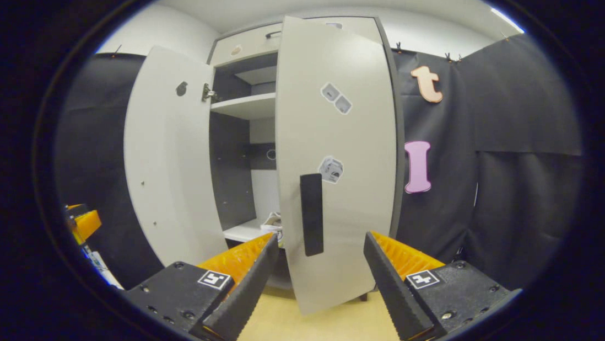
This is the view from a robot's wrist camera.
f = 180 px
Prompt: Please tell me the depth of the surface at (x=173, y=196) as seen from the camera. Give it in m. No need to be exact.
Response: 0.33 m

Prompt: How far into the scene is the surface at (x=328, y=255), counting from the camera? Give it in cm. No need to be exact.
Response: 36 cm

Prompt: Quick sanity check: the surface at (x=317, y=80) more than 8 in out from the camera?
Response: yes

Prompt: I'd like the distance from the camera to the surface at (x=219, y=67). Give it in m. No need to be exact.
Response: 0.41 m

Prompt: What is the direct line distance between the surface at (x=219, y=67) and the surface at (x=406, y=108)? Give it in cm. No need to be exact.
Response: 91 cm

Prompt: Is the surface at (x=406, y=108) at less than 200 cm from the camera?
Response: yes

